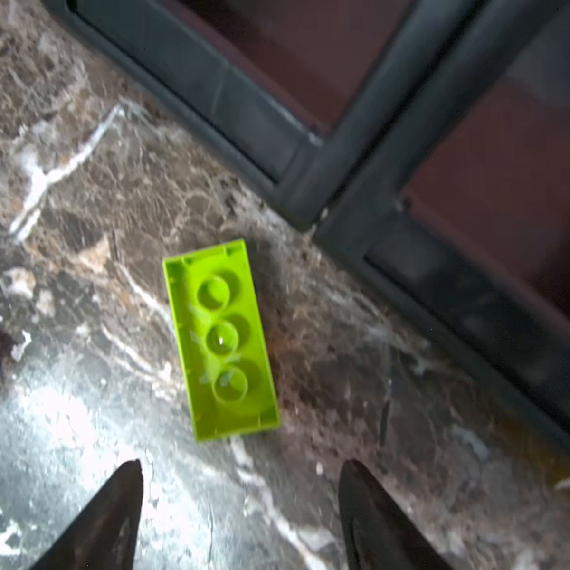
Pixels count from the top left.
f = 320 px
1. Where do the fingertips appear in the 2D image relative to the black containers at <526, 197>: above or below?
below
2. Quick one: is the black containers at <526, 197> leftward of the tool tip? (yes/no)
no
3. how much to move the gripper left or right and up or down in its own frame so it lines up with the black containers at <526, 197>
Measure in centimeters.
10.8 cm to the right and 6.4 cm up
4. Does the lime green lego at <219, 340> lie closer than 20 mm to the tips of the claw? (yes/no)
no
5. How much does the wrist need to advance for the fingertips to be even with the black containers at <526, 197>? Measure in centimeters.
roughly 5.8 cm
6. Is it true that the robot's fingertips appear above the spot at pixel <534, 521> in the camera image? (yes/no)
yes
